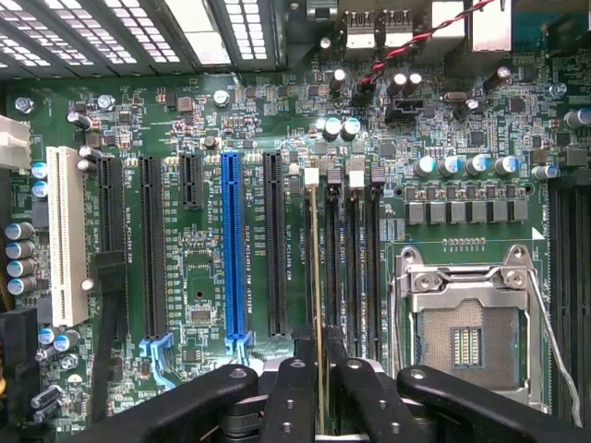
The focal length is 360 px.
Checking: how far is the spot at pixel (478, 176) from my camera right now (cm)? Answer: Roughly 18.5 centimeters.
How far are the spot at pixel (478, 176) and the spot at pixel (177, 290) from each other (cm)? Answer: Roughly 16.5 centimeters.
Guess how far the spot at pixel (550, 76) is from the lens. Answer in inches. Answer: About 7.3 inches from the camera.
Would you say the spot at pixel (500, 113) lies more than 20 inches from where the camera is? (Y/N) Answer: N
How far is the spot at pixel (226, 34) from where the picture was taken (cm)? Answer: 14.9 centimeters or so.
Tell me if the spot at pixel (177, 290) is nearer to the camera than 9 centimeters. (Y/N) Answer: N
